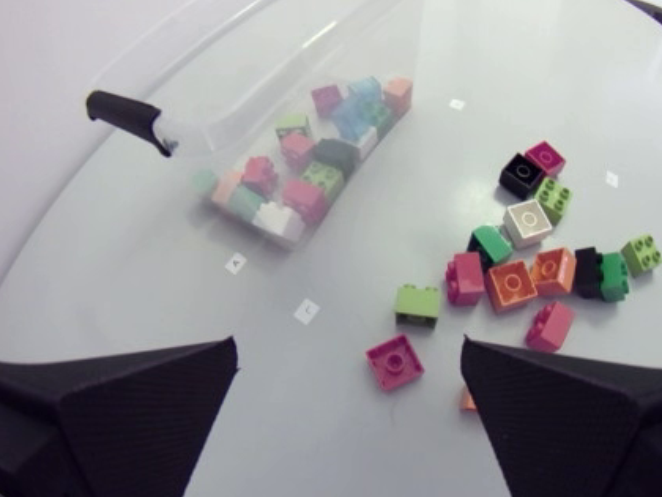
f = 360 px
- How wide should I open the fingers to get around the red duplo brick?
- 35 millimetres
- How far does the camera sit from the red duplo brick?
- 249 millimetres
